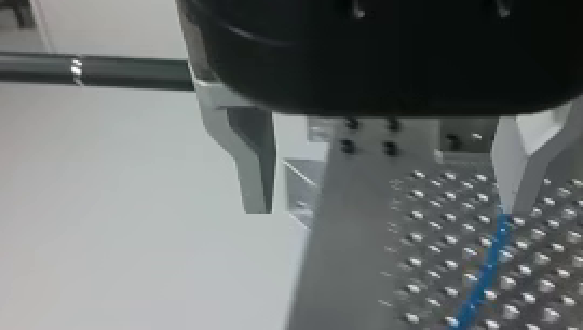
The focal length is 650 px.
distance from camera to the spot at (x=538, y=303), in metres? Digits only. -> 0.334
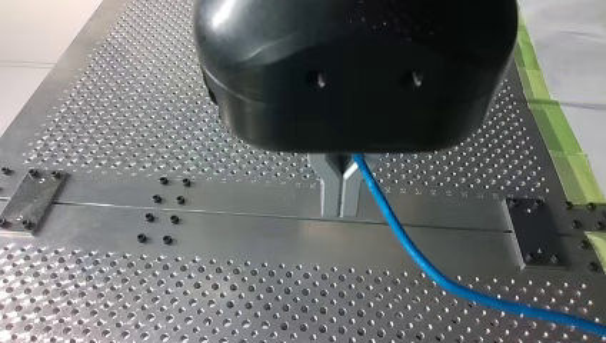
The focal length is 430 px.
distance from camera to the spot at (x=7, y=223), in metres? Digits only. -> 0.520
